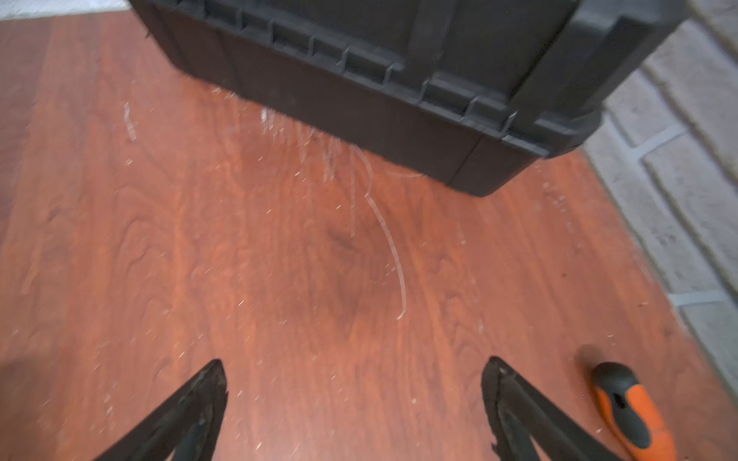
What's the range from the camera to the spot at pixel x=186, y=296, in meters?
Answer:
0.22
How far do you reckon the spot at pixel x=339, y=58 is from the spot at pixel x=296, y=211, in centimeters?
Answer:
13
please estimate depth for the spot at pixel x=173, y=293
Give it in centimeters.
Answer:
22
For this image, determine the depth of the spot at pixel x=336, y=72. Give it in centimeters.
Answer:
18
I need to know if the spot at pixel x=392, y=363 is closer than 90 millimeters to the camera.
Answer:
no
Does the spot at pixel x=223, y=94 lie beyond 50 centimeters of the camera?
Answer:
no
